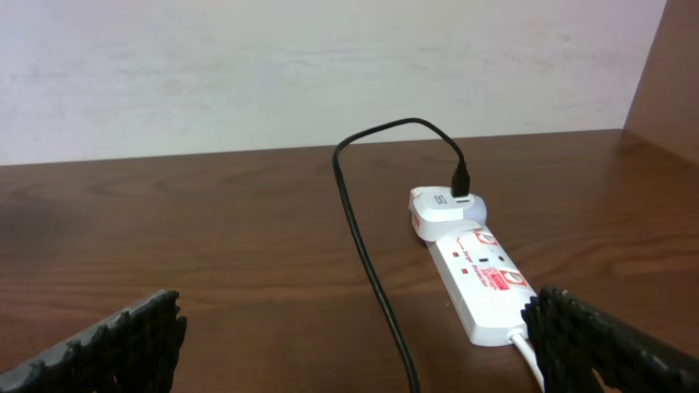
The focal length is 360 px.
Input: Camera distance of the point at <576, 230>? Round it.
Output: 40 centimeters
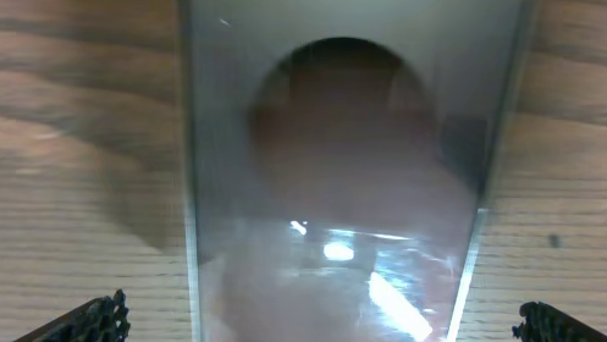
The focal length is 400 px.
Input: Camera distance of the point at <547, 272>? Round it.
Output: 12 centimeters
